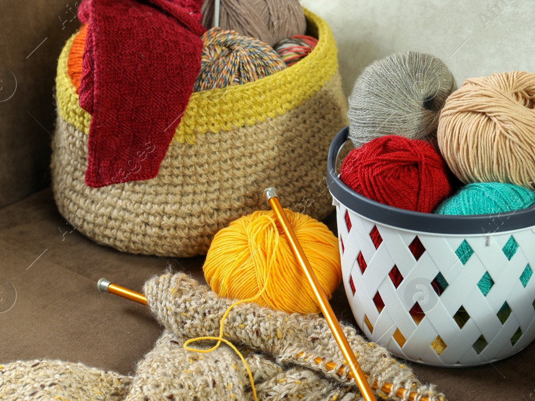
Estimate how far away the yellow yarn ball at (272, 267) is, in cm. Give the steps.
Edge pixels: (203, 264), (340, 264)
Real size ≈ 15.7 cm
Size in pixels = 340 − 203 = 137 px
Focal length ≈ 680 px
Distance from the camera = focal length × real size / size in pixels = 680 × 15.7 / 137 = 77.9 cm
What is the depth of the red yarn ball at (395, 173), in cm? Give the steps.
Edge pixels: (341, 166), (452, 189)
Real size ≈ 11.1 cm
Size in pixels = √((452 − 341)² + (189 − 166)²) = 113 px
Distance from the camera = focal length × real size / size in pixels = 680 × 11.1 / 113 = 66.8 cm
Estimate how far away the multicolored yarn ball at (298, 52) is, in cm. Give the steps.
Edge pixels: (283, 61), (317, 38)
Real size ≈ 5.6 cm
Size in pixels = √((317 − 283)² + (61 − 38)²) = 41 px
Distance from the camera = focal length × real size / size in pixels = 680 × 5.6 / 41 = 92.9 cm
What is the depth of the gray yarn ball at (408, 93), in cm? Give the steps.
Edge pixels: (352, 89), (454, 89)
Real size ≈ 11.2 cm
Size in pixels = 454 − 352 = 102 px
Distance from the camera = focal length × real size / size in pixels = 680 × 11.2 / 102 = 74.7 cm
